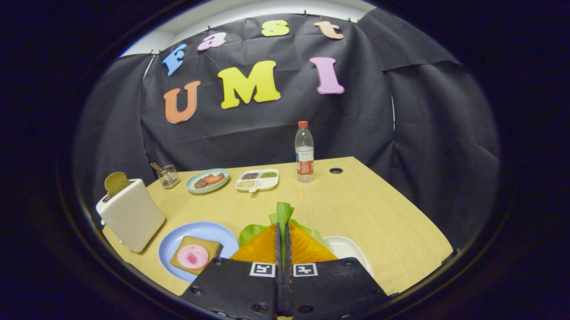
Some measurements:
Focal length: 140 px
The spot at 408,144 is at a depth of 59.3 centimeters.
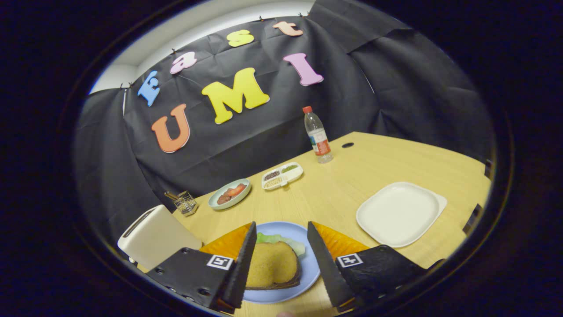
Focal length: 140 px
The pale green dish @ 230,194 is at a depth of 52.1 centimeters.
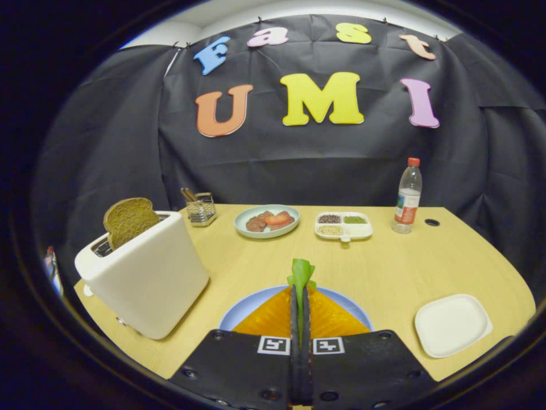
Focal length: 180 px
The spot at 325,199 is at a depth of 78.9 centimeters.
